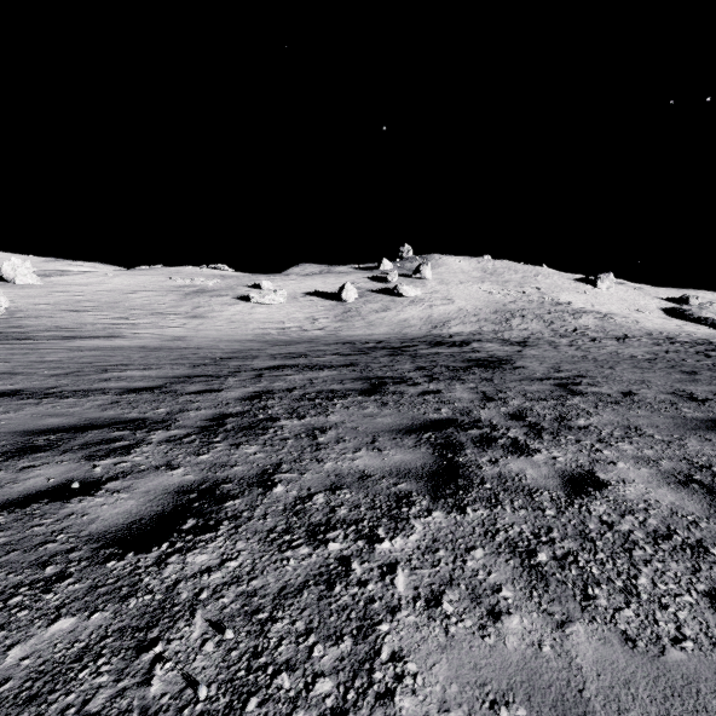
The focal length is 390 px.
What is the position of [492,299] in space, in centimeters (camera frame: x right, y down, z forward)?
(1692, -741, 4888)

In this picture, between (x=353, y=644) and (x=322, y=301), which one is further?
(x=322, y=301)

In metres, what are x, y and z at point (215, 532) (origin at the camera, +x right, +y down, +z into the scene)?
(-0.87, 1.06, 2.35)

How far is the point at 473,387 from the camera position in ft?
26.6

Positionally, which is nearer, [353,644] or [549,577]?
[353,644]

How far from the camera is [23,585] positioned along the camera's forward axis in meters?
1.83

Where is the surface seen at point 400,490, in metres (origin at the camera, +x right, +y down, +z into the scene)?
(0.33, 1.04, 3.05)

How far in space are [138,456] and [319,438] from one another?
5.83ft

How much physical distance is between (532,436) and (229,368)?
7.78 m

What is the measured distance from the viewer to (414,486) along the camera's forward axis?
10.3 feet

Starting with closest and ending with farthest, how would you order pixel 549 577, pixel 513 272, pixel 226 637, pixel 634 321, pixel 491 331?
pixel 226 637 → pixel 549 577 → pixel 491 331 → pixel 634 321 → pixel 513 272

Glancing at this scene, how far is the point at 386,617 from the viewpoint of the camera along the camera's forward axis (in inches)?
68.5

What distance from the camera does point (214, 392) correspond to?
268 inches

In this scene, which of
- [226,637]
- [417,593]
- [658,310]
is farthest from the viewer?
[658,310]

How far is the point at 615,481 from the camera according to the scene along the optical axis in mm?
3389

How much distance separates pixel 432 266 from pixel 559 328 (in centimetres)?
4323

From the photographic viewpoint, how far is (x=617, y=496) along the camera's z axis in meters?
3.10

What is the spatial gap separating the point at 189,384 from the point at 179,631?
21.5 feet

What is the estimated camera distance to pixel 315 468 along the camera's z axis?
135 inches

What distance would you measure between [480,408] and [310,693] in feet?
17.3

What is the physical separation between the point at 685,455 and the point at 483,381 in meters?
4.87

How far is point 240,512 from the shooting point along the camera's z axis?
8.56 ft
